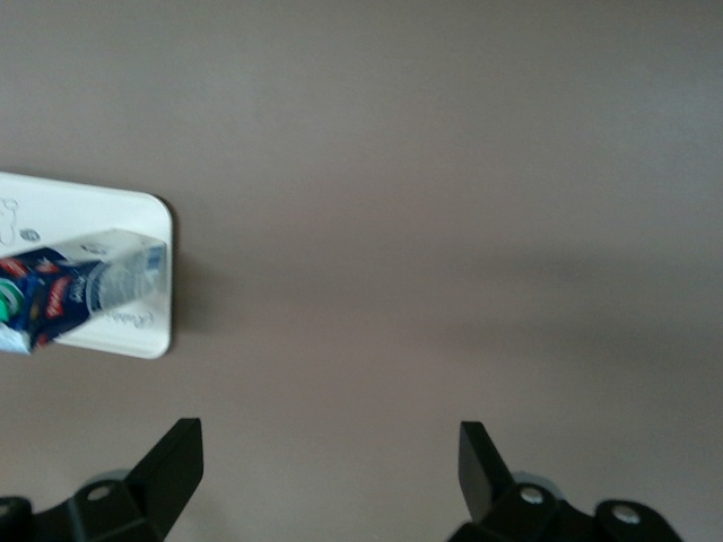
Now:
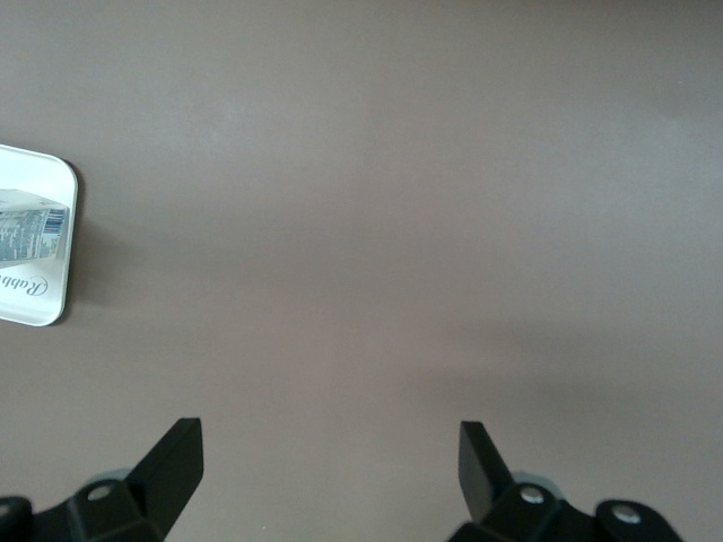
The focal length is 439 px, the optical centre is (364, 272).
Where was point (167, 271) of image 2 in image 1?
[266, 298]
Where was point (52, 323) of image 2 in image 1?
[161, 354]
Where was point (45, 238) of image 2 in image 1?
[148, 275]
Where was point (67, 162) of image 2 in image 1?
[159, 197]
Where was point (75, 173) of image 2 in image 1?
[168, 208]
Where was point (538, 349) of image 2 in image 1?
[664, 357]
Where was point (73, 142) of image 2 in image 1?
[164, 177]
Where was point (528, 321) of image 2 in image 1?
[652, 328]
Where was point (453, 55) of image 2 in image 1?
[561, 42]
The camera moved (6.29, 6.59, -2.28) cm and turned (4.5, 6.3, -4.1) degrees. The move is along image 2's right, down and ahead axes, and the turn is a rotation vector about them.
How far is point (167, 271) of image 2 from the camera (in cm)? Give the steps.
In image 1: (266, 298)
Lens distortion: small
Without the rotation = (266, 298) rotated by (-4.5, -6.3, 4.1) degrees = (210, 325)
Parallax in y = 325 − 271 = 54 px
Pixels from centre = 325 − 272 = 53 px
Depth = (focal length × move down − pixels from centre × move ahead) / parallax = (439 × 6.59 − 53 × (-2.28)) / 54 = (2893.01 − (-120.84)) / 54 = 3013.85 / 54 = 55.8 cm
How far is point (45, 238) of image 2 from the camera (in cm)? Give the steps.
In image 1: (148, 275)
Lens distortion: small
Without the rotation = (148, 275) rotated by (-4.5, -6.3, 4.1) degrees = (83, 293)
Parallax in y = 293 − 238 = 55 px
Pixels from centre = 293 − 272 = 21 px
Depth = (focal length × move down − pixels from centre × move ahead) / parallax = (439 × 6.59 − 21 × (-2.28)) / 55 = (2893.01 − (-47.88)) / 55 = 2940.89 / 55 = 53.5 cm
